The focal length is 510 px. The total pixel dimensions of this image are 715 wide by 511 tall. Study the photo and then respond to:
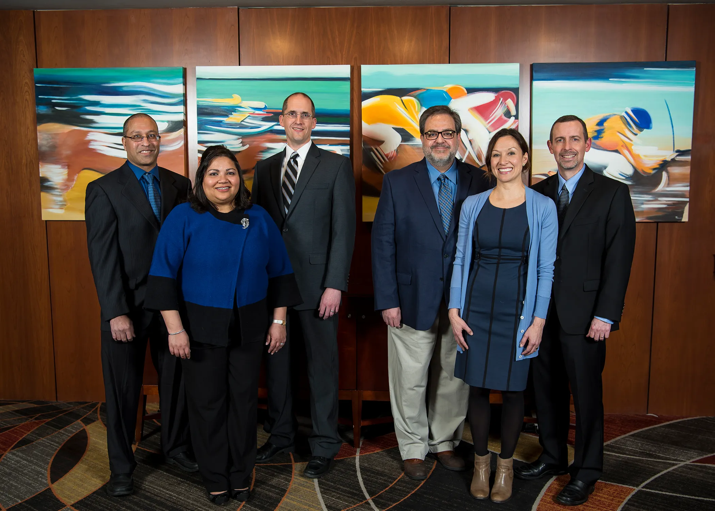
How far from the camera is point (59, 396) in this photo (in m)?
3.67

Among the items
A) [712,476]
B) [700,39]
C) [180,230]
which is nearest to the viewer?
[180,230]

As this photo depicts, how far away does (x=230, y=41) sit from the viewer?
11.1 feet

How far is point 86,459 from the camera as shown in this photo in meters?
2.81

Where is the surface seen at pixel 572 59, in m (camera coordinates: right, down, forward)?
(1.42, -1.29, 3.34)

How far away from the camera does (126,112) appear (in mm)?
3438

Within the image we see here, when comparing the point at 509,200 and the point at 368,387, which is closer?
the point at 509,200

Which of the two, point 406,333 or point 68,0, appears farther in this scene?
point 68,0

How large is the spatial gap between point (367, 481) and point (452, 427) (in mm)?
555

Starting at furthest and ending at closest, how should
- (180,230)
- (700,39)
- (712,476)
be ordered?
(700,39)
(712,476)
(180,230)

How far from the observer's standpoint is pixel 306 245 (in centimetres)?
261

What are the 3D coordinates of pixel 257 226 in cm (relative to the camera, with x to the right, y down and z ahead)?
(-45, -13, 225)

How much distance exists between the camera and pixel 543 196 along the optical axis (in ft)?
7.36

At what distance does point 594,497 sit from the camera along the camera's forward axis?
2.44m

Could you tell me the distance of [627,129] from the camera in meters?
3.31

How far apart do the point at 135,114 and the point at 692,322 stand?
368cm

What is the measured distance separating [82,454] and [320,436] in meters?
1.37

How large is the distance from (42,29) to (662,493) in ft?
15.2

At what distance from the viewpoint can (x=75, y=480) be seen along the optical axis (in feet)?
8.48

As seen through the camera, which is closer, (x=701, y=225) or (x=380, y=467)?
(x=380, y=467)

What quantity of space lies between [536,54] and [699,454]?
262 centimetres

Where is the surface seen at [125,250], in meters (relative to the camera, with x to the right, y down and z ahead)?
(-1.09, -0.02, 2.38)

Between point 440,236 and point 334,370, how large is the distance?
90cm
